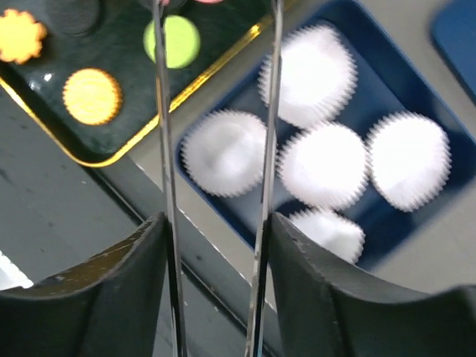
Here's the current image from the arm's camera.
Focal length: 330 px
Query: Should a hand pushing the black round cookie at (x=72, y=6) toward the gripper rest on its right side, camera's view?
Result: No
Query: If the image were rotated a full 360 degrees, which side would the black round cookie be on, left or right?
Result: Left
